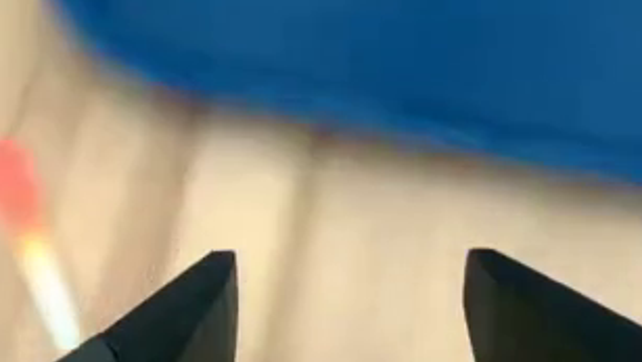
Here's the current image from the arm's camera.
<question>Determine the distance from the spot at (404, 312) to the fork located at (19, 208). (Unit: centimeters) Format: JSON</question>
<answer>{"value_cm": 14.7}</answer>
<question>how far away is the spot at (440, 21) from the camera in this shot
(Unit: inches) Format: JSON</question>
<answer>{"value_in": 11.0}</answer>
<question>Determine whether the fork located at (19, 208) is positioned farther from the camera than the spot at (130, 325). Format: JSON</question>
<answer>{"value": true}</answer>
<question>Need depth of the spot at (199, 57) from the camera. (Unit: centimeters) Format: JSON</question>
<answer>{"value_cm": 26.3}</answer>
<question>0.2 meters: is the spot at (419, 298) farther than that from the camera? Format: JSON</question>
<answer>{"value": true}</answer>
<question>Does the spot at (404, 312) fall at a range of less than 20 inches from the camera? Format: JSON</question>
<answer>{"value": true}</answer>
